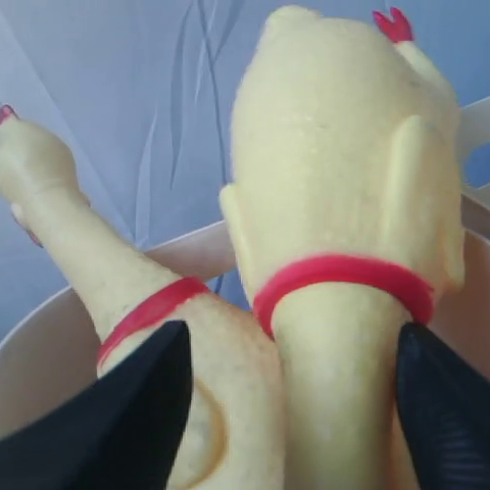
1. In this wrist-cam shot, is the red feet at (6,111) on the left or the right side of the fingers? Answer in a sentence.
Relative to the gripper, the red feet at (6,111) is on the left.
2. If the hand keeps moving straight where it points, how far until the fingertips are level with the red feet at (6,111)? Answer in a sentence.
The along-axis distance from the fingertips to the red feet at (6,111) works out to 14.6 cm.
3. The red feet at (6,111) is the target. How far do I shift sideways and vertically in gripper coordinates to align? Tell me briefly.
It's 13.8 cm to the left and 3.6 cm up.
